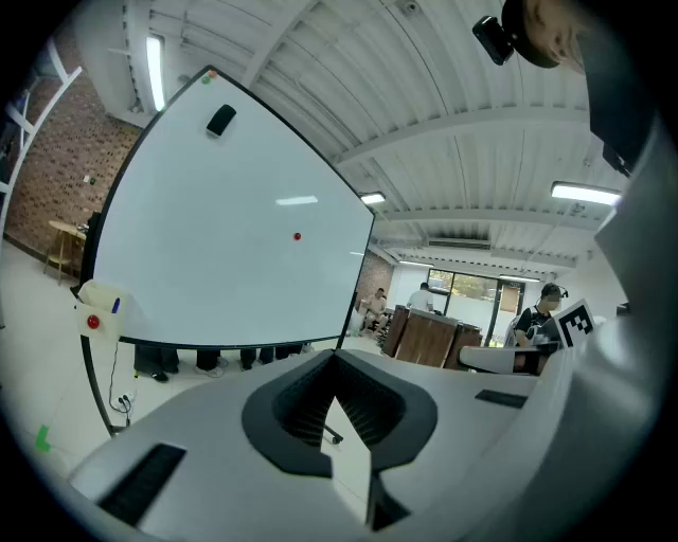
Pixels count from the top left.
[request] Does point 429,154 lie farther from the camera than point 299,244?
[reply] yes
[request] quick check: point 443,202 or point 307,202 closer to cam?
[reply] point 307,202
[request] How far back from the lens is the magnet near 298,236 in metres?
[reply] approximately 0.66 meters
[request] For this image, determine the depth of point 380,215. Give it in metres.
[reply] approximately 3.37 meters
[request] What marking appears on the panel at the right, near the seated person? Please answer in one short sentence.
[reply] It bears a black-and-white square marker pattern.
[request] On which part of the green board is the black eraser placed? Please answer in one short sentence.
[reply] The board is white rather than green, and the black eraser is near its top.
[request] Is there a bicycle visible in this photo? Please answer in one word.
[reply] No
